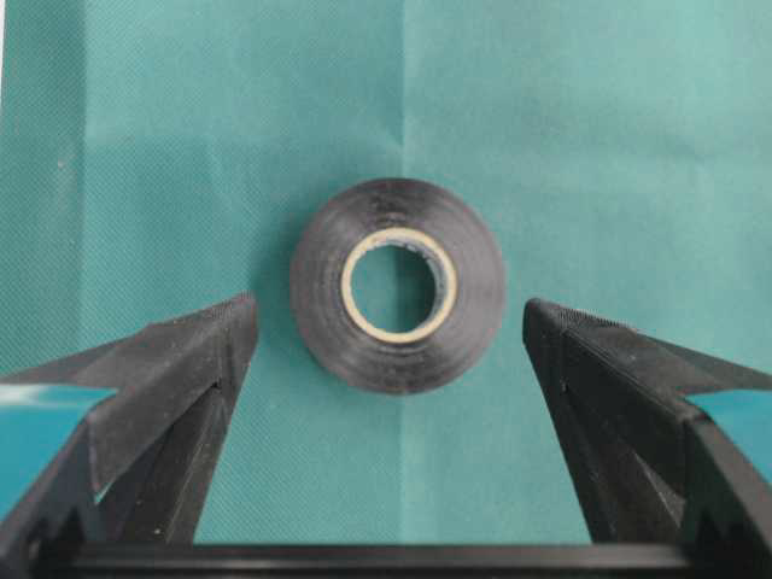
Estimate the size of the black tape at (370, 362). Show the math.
Physical span: about 7.0 cm
Opposite edges: (398, 179), (398, 393)
Apparent span = 393 - 179 = 214 px
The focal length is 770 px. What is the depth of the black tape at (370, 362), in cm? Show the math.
Distance = focal length * physical span / apparent span = 770 * 7.0 / 214 = 25.2 cm
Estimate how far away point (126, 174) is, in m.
0.26
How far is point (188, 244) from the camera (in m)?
0.26
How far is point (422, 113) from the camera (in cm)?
27.4
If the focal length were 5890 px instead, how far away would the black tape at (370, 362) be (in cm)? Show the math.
Distance = focal length * physical span / apparent span = 5890 * 7.0 / 214 = 192.7 cm
